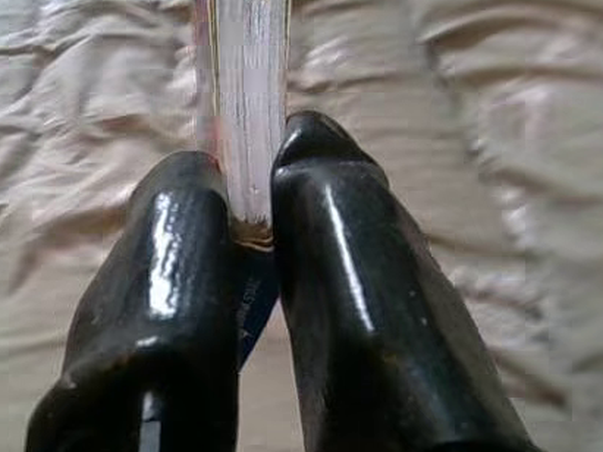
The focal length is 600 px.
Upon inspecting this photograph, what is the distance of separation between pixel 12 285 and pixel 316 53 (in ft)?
1.303

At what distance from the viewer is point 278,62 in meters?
0.084

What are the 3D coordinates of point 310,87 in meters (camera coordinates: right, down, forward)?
(0.007, -0.142, 0.609)

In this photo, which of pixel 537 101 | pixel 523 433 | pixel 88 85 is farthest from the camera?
pixel 88 85

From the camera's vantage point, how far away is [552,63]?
1.633ft

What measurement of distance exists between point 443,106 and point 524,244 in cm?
19.2

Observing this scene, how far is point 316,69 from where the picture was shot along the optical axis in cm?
62.8

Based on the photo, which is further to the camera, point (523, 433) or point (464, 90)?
point (464, 90)

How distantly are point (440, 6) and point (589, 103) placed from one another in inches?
7.96

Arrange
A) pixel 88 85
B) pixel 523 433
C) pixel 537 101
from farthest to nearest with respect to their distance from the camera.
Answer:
pixel 88 85 → pixel 537 101 → pixel 523 433

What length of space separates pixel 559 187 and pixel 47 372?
0.386 metres

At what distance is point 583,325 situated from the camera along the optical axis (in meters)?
0.393

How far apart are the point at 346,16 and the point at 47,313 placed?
47.5 centimetres

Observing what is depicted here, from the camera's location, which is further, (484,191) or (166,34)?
(166,34)

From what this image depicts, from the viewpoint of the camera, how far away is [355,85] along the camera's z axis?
2.015 ft

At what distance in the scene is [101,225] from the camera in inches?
18.37

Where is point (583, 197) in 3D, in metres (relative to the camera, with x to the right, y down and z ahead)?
(0.193, -0.019, 0.424)

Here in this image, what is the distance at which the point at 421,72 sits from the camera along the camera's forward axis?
630mm

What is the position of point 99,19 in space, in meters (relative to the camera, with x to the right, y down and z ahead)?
(-0.233, -0.236, 0.656)

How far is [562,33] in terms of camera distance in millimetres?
511

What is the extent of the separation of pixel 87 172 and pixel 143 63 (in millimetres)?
165

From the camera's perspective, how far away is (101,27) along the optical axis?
0.646 metres

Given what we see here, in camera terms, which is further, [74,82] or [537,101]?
[74,82]
